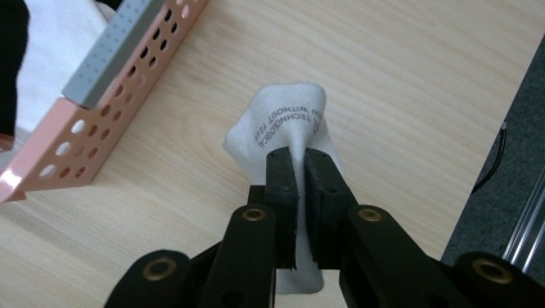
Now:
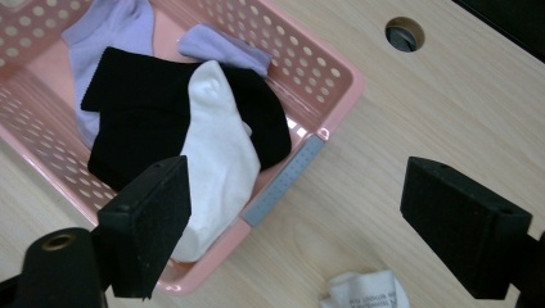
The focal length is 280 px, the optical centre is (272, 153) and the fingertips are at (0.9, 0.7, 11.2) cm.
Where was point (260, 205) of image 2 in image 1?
[84, 73]
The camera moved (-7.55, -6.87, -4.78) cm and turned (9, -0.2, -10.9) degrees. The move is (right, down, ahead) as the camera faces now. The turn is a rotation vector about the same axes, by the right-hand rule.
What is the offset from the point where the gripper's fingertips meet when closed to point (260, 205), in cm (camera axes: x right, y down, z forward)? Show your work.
In image 1: (84, 73)
Lens distortion: small
Corrected for the turn = (84, 73) rotated by (-9, 0.2, 10.9) degrees = (107, 87)
Shift in x = 107 - 260 = -153 px
Pixels from centre = 107 - 272 = -165 px
Depth = (focal length * move right - pixels from centre * move ahead) / shift = (280 * (-7.55) - (-165) * (-4.78)) / (-153) = (-2114 - 788.7) / (-153) = -2902.7 / (-153) = 19.0 cm
Right of the camera = (x - centre x) * depth / focal length = (260 - 272) * 19.0 / 280 = -0.8 cm
Down from the camera = (y - centre y) * depth / focal length = (205 - 153) * 19.0 / 280 = 3.5 cm
From the fingertips = (right, down, depth) - fingertips = (-0.8, 3.5, 19.0) - (0.9, 0.7, 11.2) = (-1.7, 2.8, 7.8) cm
Between the fingers? no
